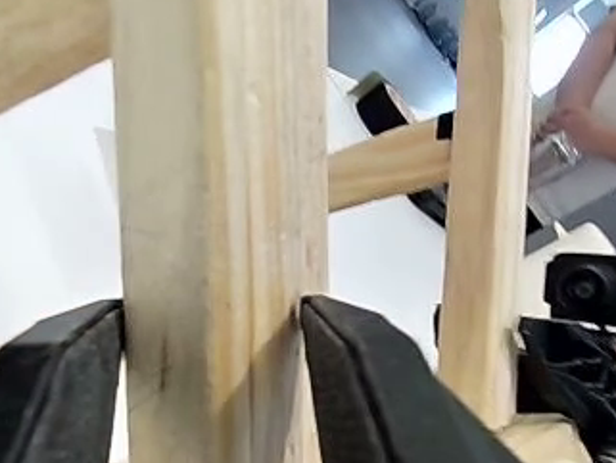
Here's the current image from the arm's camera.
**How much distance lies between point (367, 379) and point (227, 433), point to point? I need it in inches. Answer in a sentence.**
Taking depth into account, point (367, 379) and point (227, 433) are 1.2 inches apart.

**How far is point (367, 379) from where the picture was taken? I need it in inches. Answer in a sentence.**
From the viewpoint of this photo, point (367, 379) is 2.8 inches away.

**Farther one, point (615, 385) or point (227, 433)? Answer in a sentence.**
Of the two, point (615, 385) and point (227, 433), the farther is point (615, 385).

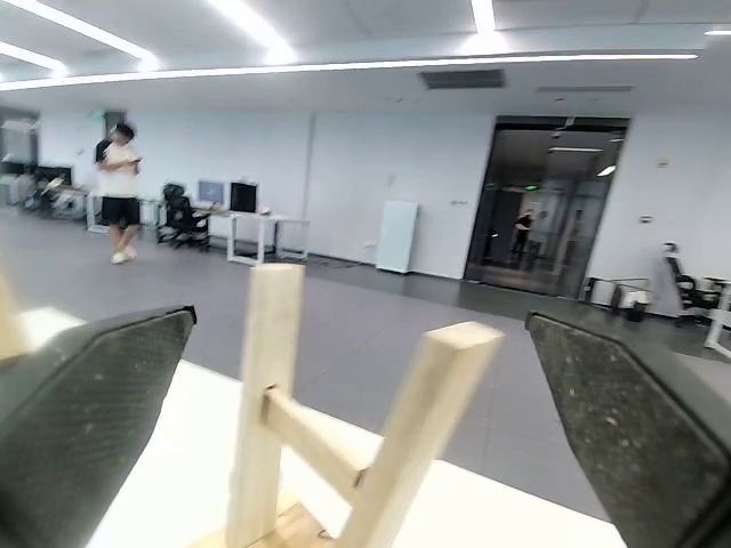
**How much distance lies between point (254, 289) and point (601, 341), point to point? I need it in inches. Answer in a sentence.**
Taking depth into account, point (254, 289) and point (601, 341) are 8.2 inches apart.

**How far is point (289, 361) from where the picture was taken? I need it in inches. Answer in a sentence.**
From the viewpoint of this photo, point (289, 361) is 10.5 inches away.

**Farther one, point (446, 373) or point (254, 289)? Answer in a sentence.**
Of the two, point (446, 373) and point (254, 289), the farther is point (254, 289).

